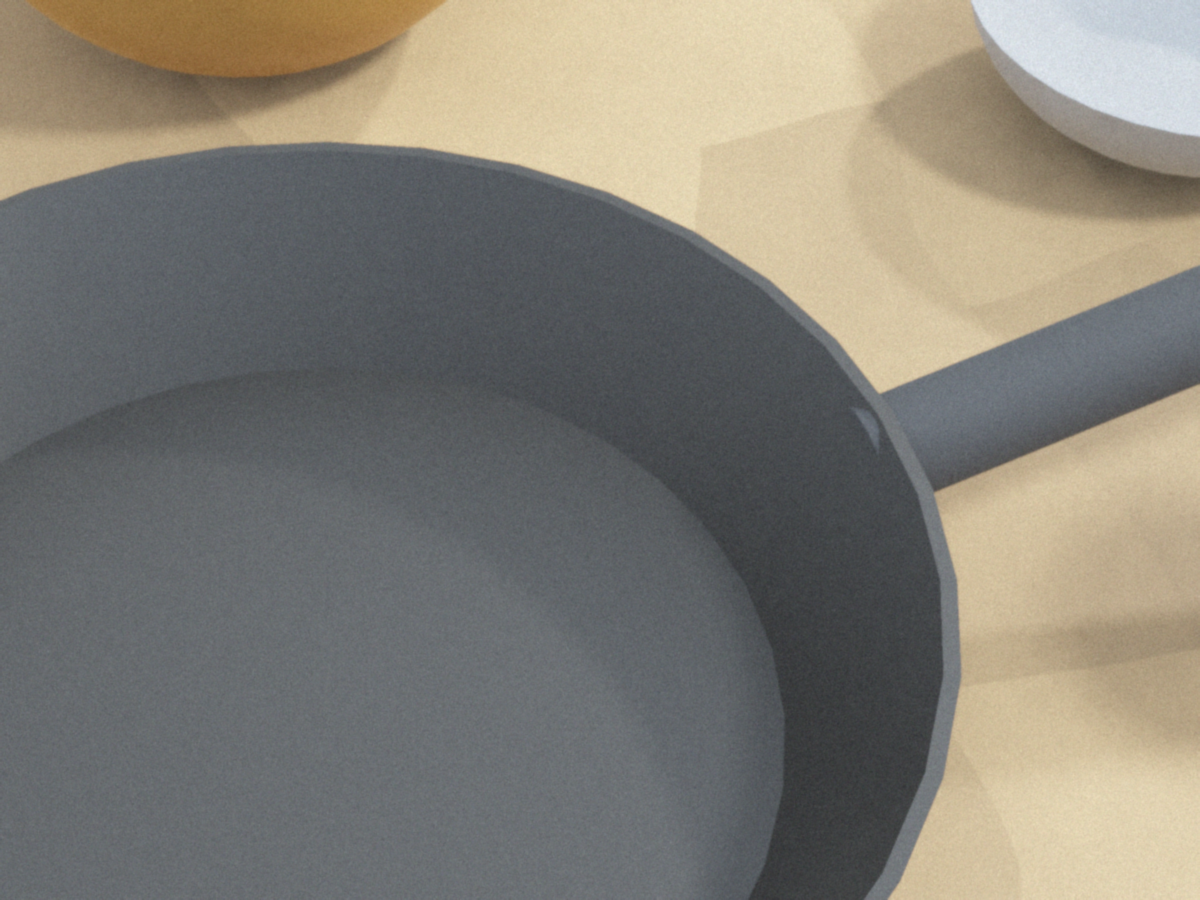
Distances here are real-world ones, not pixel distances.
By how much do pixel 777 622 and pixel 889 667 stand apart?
42mm

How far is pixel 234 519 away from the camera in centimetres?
42.2

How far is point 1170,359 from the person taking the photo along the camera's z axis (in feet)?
1.285

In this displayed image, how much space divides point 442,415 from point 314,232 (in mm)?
48

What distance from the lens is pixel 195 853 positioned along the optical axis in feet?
1.209

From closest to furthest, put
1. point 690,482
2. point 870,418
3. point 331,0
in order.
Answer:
point 870,418, point 690,482, point 331,0

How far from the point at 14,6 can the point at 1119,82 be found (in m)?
0.289

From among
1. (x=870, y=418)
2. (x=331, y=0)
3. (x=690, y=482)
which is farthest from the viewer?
(x=331, y=0)

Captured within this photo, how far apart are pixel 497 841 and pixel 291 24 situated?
0.675 ft

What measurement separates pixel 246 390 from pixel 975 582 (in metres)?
0.160

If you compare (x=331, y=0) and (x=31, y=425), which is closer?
(x=31, y=425)

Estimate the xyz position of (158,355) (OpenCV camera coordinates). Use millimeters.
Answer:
(-95, -20, 445)

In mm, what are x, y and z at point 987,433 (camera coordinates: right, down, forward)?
(73, -3, 388)

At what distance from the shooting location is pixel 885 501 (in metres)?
0.381

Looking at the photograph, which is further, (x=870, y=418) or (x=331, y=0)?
(x=331, y=0)

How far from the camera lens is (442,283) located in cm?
44.4

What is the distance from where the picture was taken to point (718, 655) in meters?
0.400

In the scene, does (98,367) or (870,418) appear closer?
(870,418)

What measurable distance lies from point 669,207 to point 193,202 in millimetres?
118

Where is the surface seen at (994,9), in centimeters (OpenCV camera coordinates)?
(9.9, -11.1, 52.0)

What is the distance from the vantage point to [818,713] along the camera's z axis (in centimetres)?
37.9

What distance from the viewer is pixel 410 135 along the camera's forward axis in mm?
514

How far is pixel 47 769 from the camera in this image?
380 millimetres
